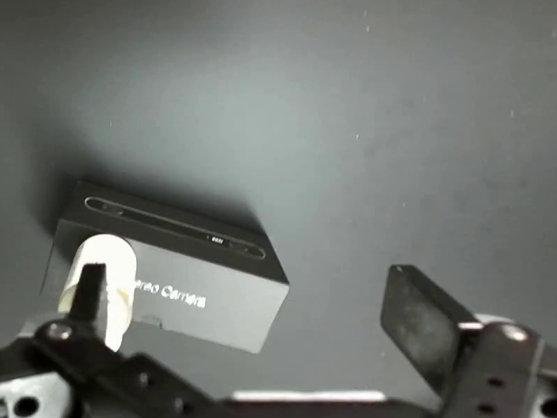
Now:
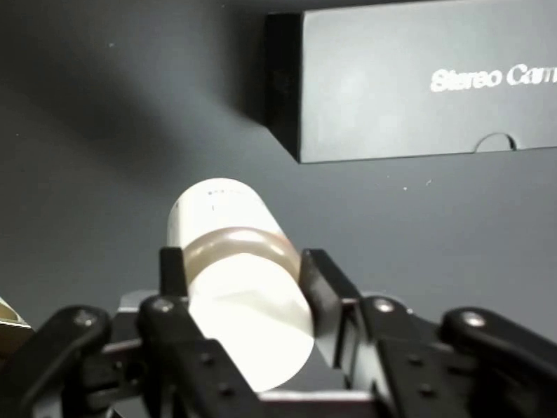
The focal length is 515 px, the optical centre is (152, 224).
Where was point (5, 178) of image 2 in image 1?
out of view
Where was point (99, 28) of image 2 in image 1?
out of view
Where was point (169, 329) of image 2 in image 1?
on the gripper
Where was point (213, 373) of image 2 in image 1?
on the gripper
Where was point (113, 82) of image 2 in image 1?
out of view
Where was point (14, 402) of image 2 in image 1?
on the gripper
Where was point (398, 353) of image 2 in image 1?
on the gripper
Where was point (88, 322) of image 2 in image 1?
on the gripper
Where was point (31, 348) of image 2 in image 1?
on the gripper
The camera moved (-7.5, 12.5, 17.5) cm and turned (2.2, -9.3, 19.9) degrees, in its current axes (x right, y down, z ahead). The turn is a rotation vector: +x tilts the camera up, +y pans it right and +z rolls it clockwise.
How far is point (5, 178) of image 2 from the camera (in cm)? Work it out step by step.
In image 1: out of view, so can't triangulate
Estimated depth ≈ 38.6 cm
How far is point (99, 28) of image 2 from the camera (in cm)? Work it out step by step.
In image 1: out of view, so can't triangulate
Estimated depth ≈ 34.3 cm
